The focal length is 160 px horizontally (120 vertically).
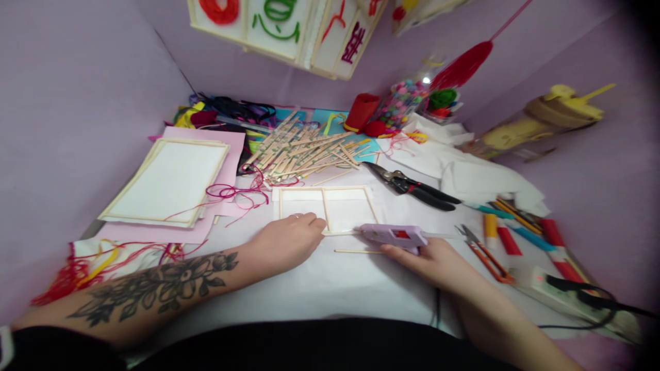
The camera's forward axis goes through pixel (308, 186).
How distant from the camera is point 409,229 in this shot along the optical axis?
0.215 m

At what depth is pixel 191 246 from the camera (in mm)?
250

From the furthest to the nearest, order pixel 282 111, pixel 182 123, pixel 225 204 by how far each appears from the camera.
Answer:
1. pixel 282 111
2. pixel 182 123
3. pixel 225 204

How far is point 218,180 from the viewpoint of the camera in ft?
0.991

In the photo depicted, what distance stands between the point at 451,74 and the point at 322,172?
272mm

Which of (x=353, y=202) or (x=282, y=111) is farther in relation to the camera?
(x=282, y=111)

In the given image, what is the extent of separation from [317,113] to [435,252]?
1.614ft

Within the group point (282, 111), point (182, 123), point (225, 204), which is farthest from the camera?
point (282, 111)

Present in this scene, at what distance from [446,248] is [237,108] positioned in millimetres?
577

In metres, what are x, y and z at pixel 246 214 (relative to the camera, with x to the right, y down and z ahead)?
(-0.109, 0.066, 0.284)

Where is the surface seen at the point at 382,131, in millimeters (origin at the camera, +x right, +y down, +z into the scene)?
(183, -181, 405)

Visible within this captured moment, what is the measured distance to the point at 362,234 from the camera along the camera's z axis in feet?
0.863

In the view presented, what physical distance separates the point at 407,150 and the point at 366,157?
11.1 centimetres

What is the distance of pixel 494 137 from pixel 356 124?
282 millimetres

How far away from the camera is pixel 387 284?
0.243 meters

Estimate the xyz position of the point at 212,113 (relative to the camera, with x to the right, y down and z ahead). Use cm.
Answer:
(-21.8, -21.8, 36.7)

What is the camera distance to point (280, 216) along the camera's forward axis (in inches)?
11.24

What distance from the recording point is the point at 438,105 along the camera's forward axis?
0.376 meters

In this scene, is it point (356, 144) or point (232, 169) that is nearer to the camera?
point (232, 169)

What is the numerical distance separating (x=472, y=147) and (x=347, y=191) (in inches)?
13.31

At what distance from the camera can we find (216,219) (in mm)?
274

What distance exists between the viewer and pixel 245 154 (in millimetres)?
355
